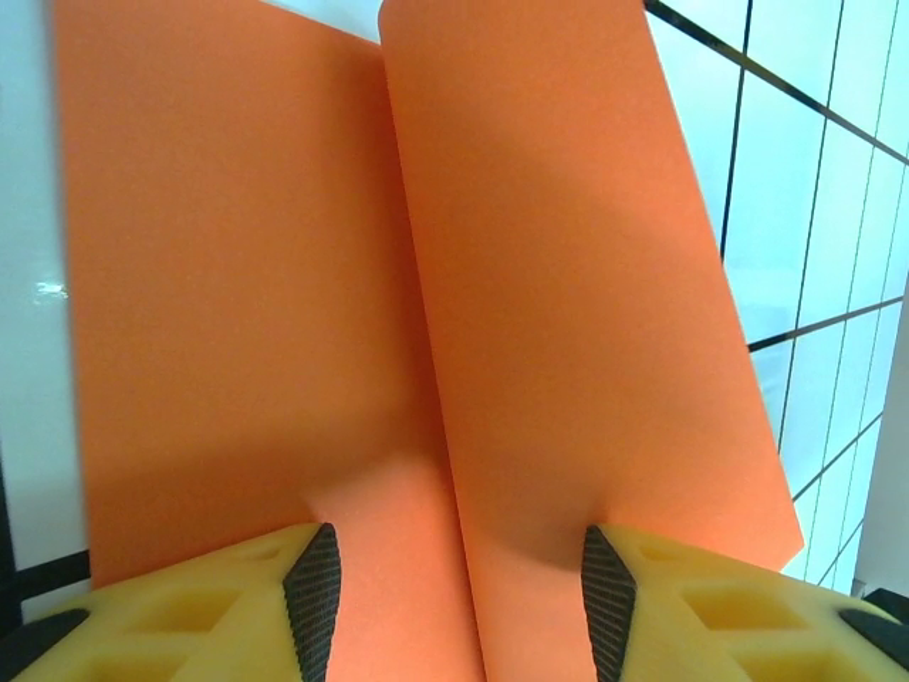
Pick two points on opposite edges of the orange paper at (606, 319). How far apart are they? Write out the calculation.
True size ~ 5.0 cm
Edge pixels: (433, 349), (730, 299)
Size in the image = sqrt((730 - 433)**2 + (349 - 299)**2) = 301 px
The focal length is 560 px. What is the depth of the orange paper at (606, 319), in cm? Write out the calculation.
Depth = focal length * true size / size in the image = 560 * 5.0 / 301 = 9.3 cm
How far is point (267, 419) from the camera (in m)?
0.09
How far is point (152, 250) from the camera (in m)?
0.07
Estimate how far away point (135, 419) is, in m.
0.07
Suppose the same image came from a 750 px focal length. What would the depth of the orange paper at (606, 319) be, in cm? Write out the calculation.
Depth = focal length * true size / size in the image = 750 * 5.0 / 301 = 12.5 cm
